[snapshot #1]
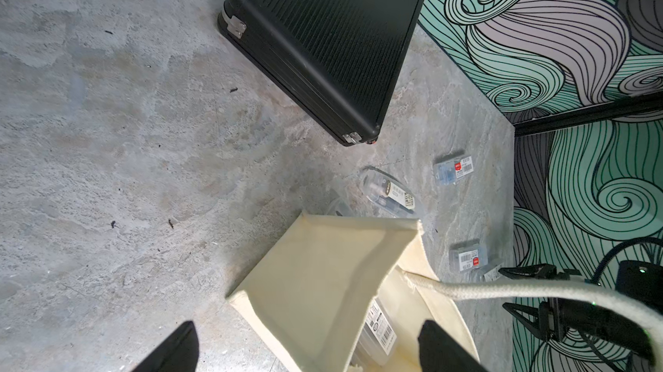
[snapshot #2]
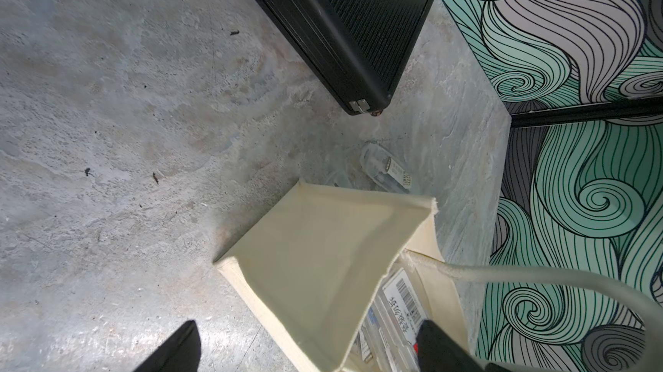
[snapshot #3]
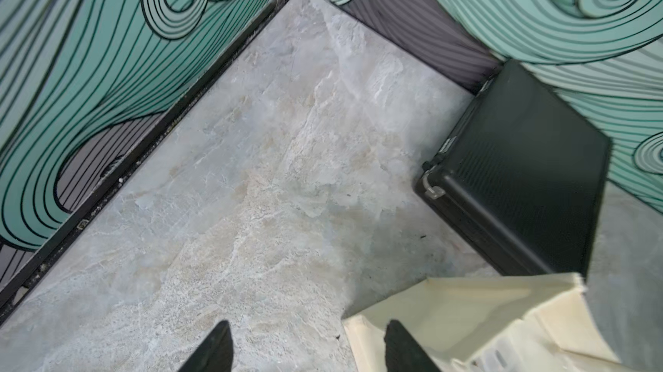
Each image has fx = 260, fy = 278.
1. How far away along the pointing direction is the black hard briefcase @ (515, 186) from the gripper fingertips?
228 mm
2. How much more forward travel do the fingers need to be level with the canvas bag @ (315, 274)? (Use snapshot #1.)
97 mm
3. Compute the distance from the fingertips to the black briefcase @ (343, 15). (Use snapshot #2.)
250 mm
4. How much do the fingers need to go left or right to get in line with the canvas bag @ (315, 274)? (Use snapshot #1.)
right 6 mm
